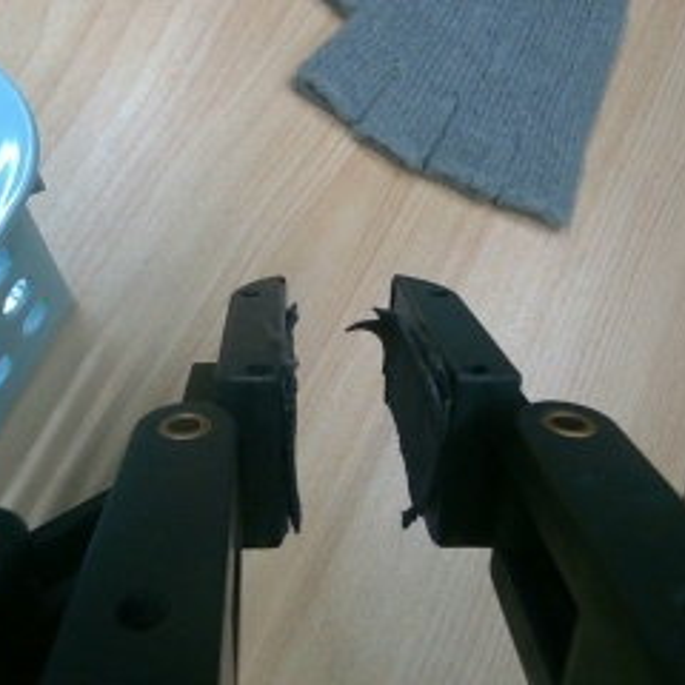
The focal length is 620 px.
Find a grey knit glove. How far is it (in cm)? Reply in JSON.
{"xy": [463, 81], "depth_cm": 20.1}
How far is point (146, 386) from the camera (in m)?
0.166
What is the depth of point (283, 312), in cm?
10.2
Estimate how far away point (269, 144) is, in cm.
19.0
